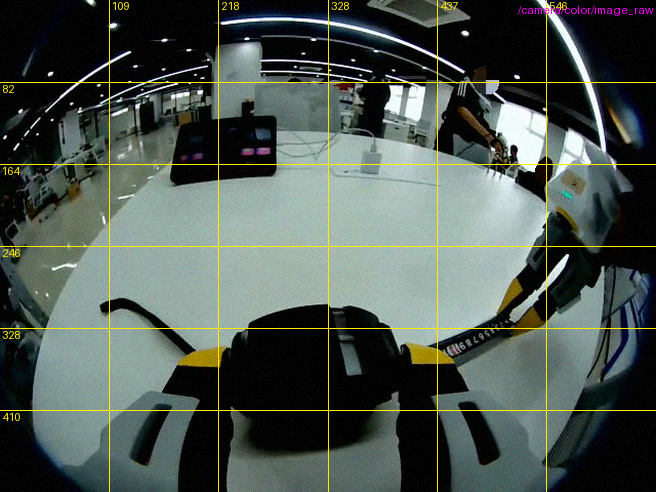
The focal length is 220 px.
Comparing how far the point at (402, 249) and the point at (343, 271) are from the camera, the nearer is the point at (343, 271).
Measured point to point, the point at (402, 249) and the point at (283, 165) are 14.1 inches apart.
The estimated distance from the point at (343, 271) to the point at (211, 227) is 7.3 inches.
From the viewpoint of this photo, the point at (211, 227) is 10.5 inches away.
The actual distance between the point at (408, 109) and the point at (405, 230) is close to 263.3 inches.
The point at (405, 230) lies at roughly 12.3 inches from the camera.
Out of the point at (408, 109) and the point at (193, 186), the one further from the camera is the point at (408, 109).
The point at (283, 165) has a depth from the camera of 19.3 inches.
